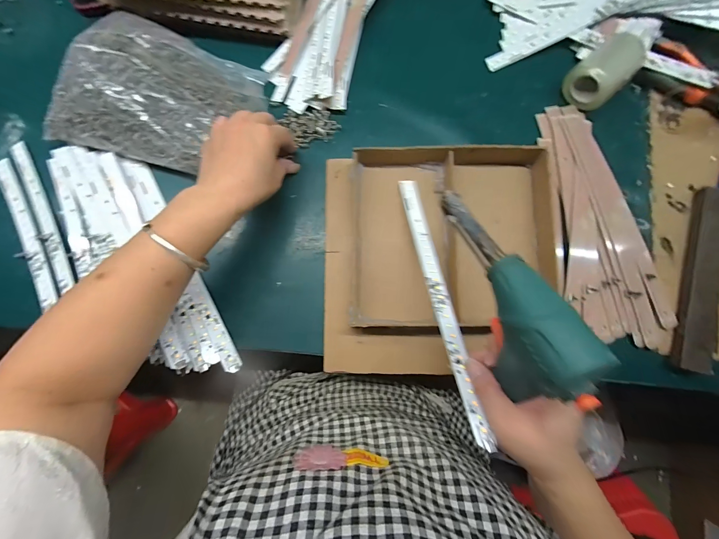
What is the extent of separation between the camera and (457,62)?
40.2cm

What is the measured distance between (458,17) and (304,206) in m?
0.322

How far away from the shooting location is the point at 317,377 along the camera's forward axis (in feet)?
1.386

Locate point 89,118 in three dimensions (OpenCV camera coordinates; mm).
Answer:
(-307, -172, 350)

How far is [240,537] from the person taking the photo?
0.174 m

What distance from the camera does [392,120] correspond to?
1.301 feet

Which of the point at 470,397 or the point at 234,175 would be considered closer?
the point at 470,397

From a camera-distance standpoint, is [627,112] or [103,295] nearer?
[103,295]

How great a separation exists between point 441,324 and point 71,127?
1.566 feet

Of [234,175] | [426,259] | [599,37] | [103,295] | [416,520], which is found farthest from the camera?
[599,37]

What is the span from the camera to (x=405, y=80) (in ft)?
1.319

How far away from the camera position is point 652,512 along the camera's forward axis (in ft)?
1.860

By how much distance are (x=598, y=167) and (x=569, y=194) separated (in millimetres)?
51

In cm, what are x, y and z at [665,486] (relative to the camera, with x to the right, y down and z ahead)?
(95.7, 67.9, 96.4)

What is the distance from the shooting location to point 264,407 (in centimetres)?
40.7

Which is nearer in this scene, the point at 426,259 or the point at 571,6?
the point at 426,259

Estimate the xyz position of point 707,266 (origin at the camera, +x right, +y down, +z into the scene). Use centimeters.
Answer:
(38.0, -0.3, 33.6)

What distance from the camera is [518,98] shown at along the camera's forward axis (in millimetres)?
398

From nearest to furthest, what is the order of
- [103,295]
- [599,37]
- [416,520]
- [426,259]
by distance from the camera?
[416,520]
[103,295]
[426,259]
[599,37]

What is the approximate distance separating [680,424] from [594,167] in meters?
1.016

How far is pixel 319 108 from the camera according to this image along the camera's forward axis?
390 millimetres

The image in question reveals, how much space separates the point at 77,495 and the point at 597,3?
26.90 inches

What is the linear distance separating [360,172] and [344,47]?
0.169 metres
